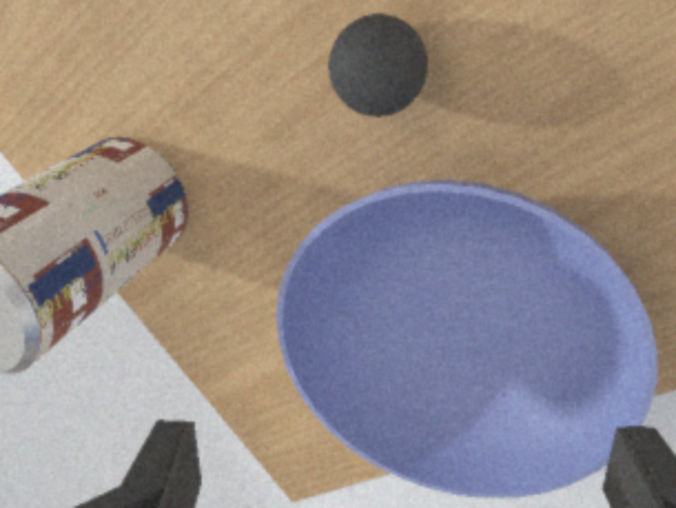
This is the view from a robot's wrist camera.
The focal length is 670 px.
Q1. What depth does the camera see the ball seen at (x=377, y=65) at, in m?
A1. roughly 0.250 metres

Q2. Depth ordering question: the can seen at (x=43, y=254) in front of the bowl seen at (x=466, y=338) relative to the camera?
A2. yes

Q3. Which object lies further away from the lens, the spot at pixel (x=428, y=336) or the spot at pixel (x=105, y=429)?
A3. the spot at pixel (x=105, y=429)

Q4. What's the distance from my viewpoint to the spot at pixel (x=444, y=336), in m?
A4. roughly 0.339 metres

